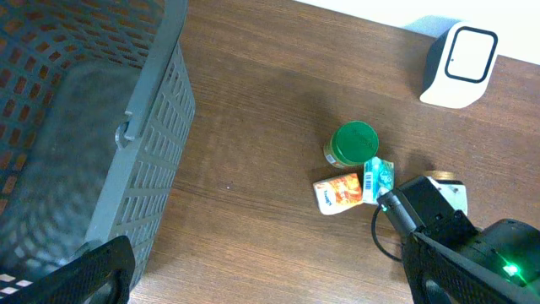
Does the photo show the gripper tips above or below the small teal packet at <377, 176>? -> Below
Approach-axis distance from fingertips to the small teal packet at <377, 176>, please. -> 32.3 centimetres
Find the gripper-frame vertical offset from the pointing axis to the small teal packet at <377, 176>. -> 16.4 centimetres down
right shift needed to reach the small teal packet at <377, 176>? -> Yes
